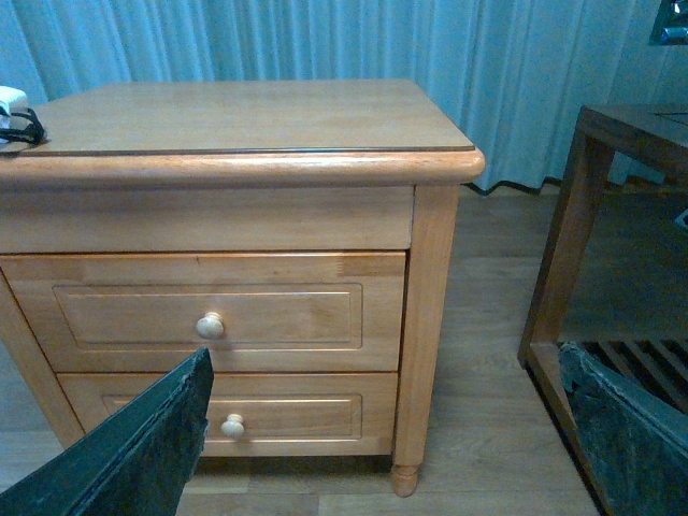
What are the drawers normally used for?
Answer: storing things
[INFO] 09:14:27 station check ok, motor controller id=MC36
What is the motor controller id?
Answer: The motor controller id is MC36.
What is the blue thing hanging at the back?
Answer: a curtain
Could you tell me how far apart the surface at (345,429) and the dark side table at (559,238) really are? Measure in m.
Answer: approx. 0.488 meters
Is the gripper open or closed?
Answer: The gripper is open.
